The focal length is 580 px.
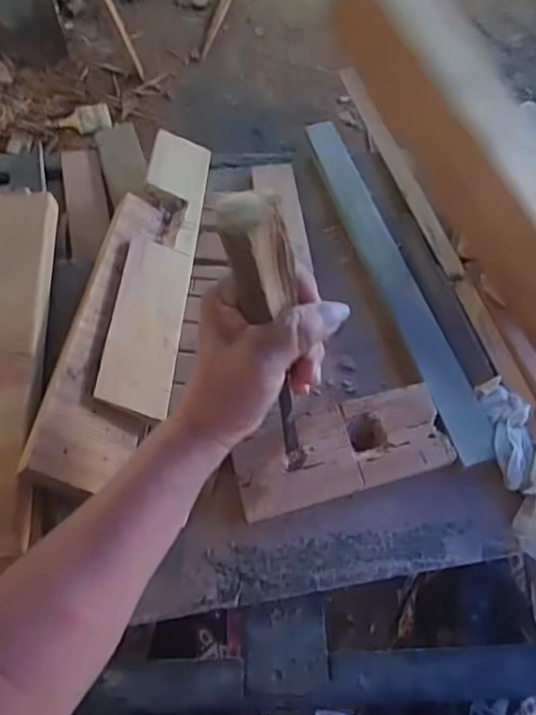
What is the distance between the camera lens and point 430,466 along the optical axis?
1.448ft

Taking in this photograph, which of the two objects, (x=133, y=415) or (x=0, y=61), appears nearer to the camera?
(x=133, y=415)

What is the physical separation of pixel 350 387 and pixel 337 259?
13.3 centimetres

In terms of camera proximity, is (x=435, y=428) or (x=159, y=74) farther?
(x=159, y=74)

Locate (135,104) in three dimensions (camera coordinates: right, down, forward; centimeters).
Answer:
(-38.4, -73.4, 169.7)

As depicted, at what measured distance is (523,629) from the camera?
0.493 metres

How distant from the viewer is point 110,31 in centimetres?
185.7

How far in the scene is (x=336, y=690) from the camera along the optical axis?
1.306 ft

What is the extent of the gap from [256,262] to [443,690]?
333 millimetres

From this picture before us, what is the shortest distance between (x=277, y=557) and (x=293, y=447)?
0.266 feet

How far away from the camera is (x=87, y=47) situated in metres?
1.841

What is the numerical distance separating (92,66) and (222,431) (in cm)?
183.0

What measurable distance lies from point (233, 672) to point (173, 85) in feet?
5.532

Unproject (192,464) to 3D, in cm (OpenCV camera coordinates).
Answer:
(-4.2, 5.9, 32.3)

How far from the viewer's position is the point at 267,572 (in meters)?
0.420

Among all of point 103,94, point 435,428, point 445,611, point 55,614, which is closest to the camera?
point 55,614

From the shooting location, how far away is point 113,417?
0.405 meters

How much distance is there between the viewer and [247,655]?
406 millimetres

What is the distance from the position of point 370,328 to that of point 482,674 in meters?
0.279

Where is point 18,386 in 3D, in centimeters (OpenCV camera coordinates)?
(-17.1, 2.0, 40.2)

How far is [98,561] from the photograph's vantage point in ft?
0.979

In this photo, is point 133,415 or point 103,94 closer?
point 133,415

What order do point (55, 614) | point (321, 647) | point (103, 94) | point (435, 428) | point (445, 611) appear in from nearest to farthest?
1. point (55, 614)
2. point (321, 647)
3. point (435, 428)
4. point (445, 611)
5. point (103, 94)
